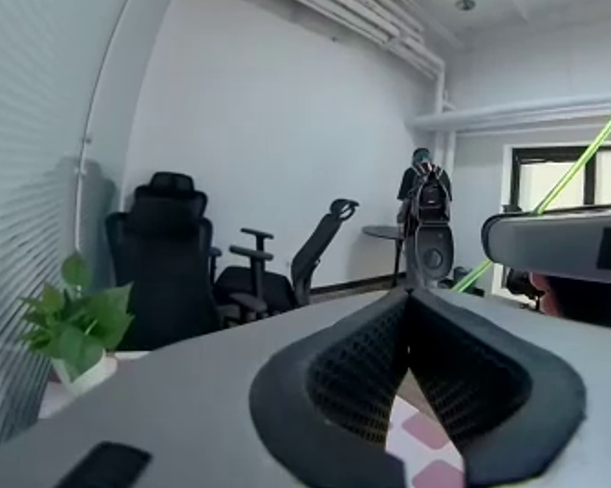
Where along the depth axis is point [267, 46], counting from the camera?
Roughly 2.09 m

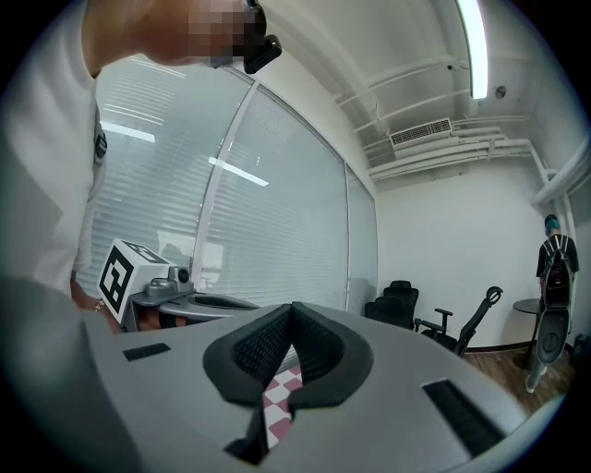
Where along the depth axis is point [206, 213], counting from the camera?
Roughly 0.43 m

